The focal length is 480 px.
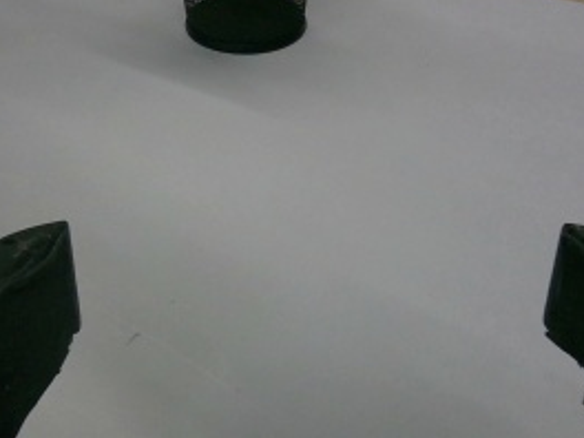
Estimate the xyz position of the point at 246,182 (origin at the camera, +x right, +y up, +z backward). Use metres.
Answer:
(-0.022, 0.017, -0.227)

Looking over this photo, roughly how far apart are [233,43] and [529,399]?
0.247 meters

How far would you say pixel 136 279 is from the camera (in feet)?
0.615

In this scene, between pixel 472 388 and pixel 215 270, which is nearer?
pixel 472 388

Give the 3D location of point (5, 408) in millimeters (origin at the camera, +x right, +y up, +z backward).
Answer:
(-39, -26, -64)

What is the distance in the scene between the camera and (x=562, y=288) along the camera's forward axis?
0.265 ft

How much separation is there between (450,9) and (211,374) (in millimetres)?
318

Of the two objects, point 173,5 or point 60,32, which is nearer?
point 60,32

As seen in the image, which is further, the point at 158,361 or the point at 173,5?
the point at 173,5

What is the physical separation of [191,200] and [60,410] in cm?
10.0

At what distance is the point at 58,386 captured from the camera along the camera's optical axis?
6.21 inches

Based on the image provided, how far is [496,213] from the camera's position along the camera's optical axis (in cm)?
22.1

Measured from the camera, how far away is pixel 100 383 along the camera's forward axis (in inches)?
6.28

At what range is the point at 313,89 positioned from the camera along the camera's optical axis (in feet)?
0.922

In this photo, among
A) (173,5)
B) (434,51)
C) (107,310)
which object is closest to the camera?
(107,310)

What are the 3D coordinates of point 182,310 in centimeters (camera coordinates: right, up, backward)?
(-4.1, -3.4, -18.0)

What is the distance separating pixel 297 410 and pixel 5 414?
0.108 m

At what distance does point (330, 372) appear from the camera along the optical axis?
0.548ft

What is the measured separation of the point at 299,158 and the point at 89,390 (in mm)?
139

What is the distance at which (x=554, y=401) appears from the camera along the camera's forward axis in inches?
6.48

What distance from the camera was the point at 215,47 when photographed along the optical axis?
0.999 feet

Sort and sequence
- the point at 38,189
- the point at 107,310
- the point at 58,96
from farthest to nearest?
the point at 58,96 > the point at 38,189 > the point at 107,310

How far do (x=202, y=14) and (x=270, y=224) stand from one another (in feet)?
0.529
